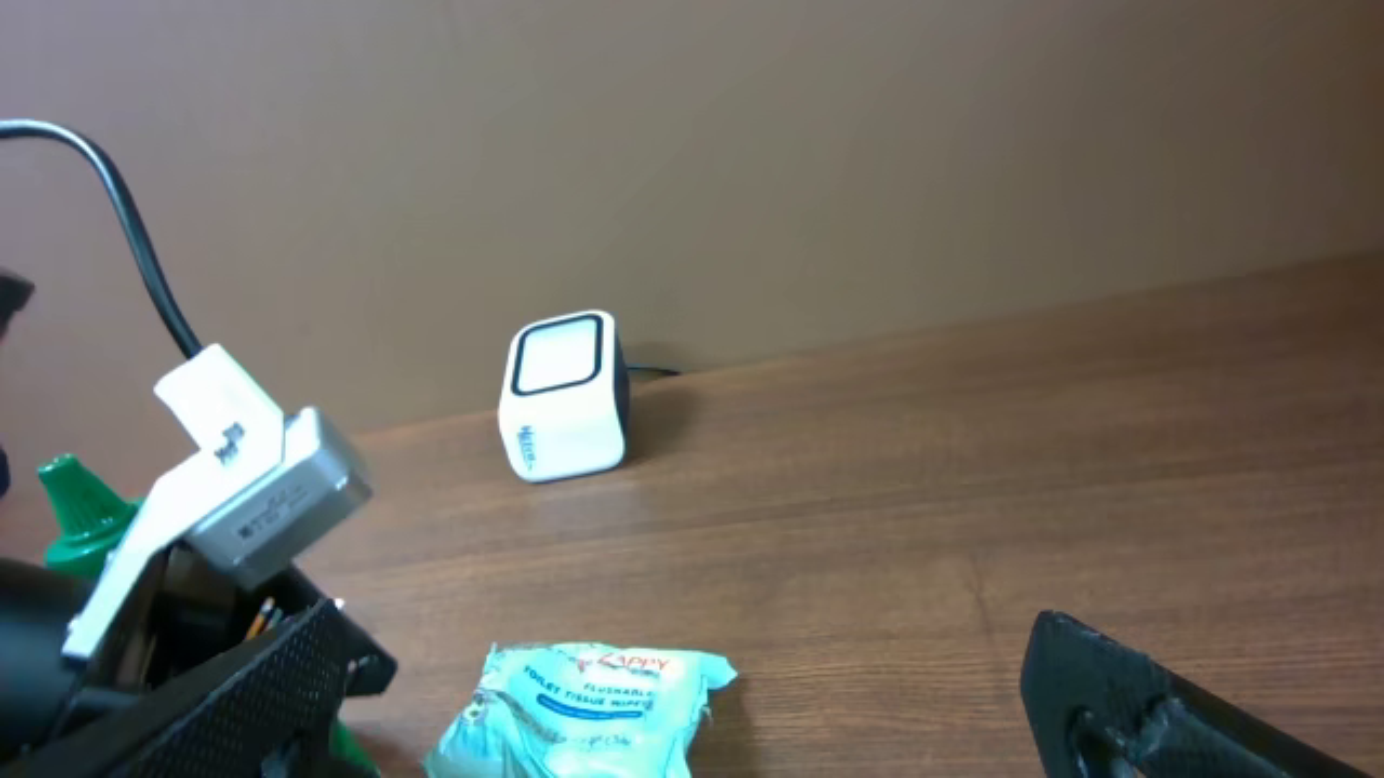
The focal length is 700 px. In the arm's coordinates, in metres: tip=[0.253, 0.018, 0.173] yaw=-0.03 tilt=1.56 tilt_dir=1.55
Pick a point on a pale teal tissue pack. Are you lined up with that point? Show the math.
Pale teal tissue pack: at (584, 709)
Going straight down, the gripper lands: below the image
Gap right in the image ~ -0.081 m
Gap up in the image ~ 0.135 m
Image right, in the arm's axes = (cos(yaw), sin(yaw)) = (cos(-0.03), sin(-0.03)) = (1.000, -0.030)
Image up, in the arm's axes = (-sin(yaw), cos(yaw)) = (0.030, 1.000)
Move = gap right * image right + gap up * image up = -0.081 * (1.000, -0.030) + 0.135 * (0.030, 1.000) = (-0.077, 0.137) m
Goal = tip + move = (0.253, 0.018) + (-0.077, 0.137) = (0.176, 0.155) m
Distance to move = sqrt((-0.077)**2 + 0.137**2) = 0.157 m
Lined up (within 0.02 m)? 0.157 >= 0.02, so no
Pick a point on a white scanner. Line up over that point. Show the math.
White scanner: at (567, 398)
Going straight down, the gripper lands: below the image
Gap right in the image ~ -0.122 m
Gap up in the image ~ 0.385 m
Image right, in the arm's axes = (cos(yaw), sin(yaw)) = (cos(-0.03), sin(-0.03)) = (1.000, -0.030)
Image up, in the arm's axes = (-sin(yaw), cos(yaw)) = (0.030, 1.000)
Move = gap right * image right + gap up * image up = -0.122 * (1.000, -0.030) + 0.385 * (0.030, 1.000) = (-0.110, 0.389) m
Goal = tip + move = (0.253, 0.018) + (-0.110, 0.389) = (0.143, 0.407) m
Distance to move = sqrt((-0.110)**2 + 0.389**2) = 0.404 m
Lined up to begin with (within 0.02 m)? 0.404 >= 0.02, so no
